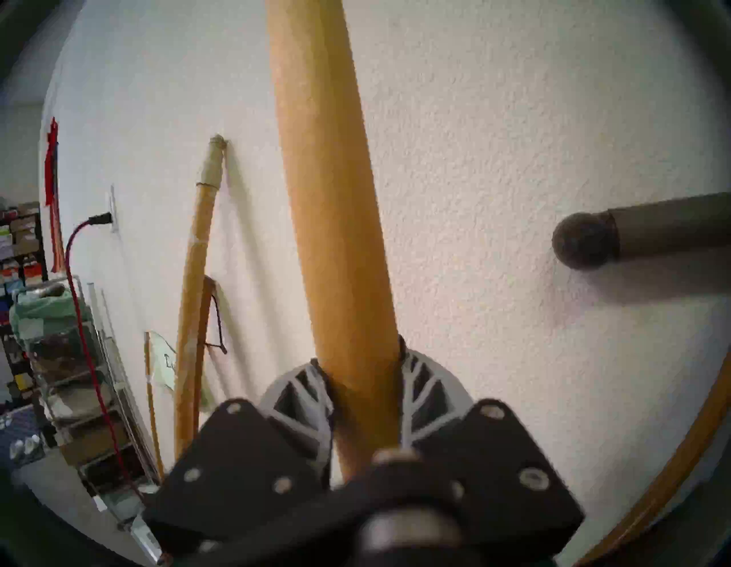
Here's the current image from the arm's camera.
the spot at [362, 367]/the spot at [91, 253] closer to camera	spot at [362, 367]
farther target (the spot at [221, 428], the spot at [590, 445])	spot at [590, 445]
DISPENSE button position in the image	not visible
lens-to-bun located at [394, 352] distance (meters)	not found
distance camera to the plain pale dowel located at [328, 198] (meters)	0.091
